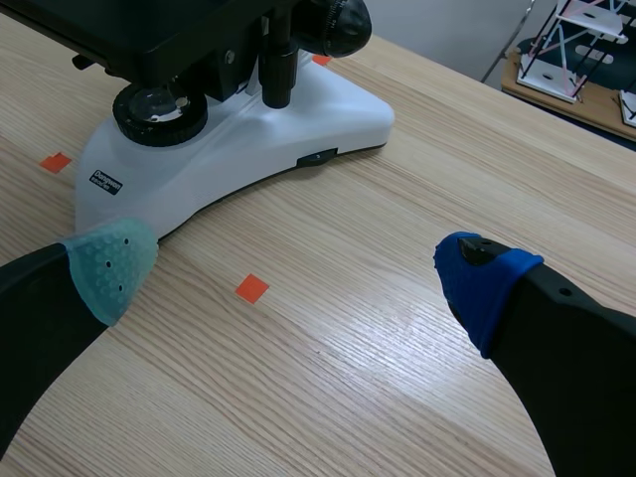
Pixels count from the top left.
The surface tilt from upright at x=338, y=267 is 90°.
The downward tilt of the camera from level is 58°.
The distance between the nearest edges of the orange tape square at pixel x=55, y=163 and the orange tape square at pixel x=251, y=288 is 7.8 in.
